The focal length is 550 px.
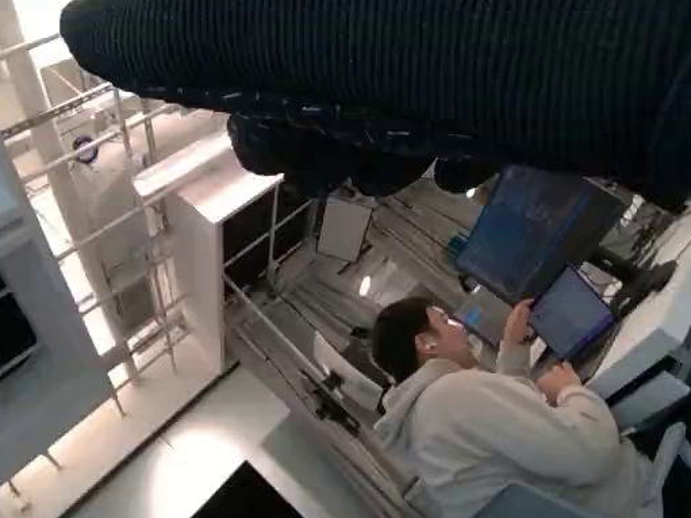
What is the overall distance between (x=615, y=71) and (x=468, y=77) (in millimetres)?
15

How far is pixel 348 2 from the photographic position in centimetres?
6.3

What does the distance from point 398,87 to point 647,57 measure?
0.025 metres

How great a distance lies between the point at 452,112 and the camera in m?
0.064

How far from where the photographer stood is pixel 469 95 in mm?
62

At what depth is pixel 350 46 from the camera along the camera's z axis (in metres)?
0.064

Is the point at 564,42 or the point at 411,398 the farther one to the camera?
the point at 411,398

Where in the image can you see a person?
(495, 425)

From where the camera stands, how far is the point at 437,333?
1282mm

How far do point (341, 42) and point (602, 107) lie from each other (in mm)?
30

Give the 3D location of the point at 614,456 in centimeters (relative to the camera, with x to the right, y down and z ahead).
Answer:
(47.6, 35.0, 99.7)

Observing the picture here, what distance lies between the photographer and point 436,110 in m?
0.065

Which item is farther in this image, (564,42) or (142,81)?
(142,81)

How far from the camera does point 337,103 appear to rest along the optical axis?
6.9 centimetres

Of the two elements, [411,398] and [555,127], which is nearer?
[555,127]

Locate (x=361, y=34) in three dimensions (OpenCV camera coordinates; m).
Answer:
(0.002, -0.026, 0.063)

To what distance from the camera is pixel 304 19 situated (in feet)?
0.214
